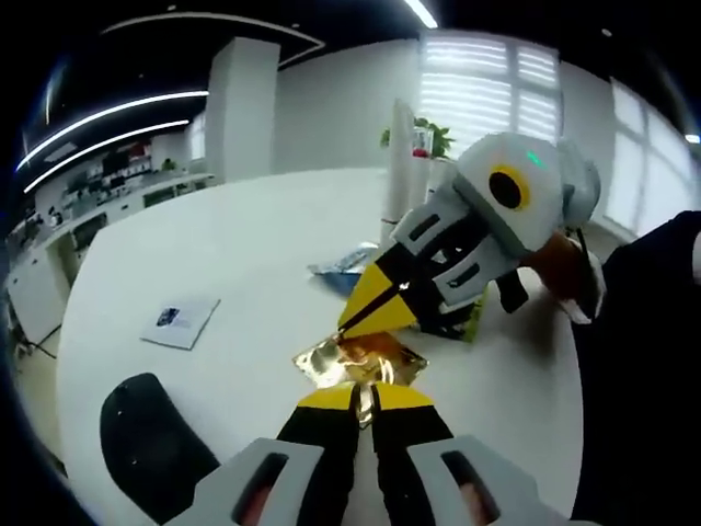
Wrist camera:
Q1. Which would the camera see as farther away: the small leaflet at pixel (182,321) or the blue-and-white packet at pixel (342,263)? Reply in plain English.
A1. Farther: the blue-and-white packet

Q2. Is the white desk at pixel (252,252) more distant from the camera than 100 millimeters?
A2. yes

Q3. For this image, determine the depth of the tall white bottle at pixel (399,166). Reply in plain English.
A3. I'd say 250 millimeters.

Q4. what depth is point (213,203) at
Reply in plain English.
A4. 504 millimeters or so.

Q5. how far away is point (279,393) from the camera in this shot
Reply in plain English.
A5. Somewhere near 111 millimeters.

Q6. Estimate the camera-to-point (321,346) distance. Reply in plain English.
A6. It's roughly 145 millimeters from the lens.

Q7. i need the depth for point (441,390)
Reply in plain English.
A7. Depth: 119 millimeters.

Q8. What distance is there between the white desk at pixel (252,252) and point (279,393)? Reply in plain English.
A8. I get 196 millimeters.

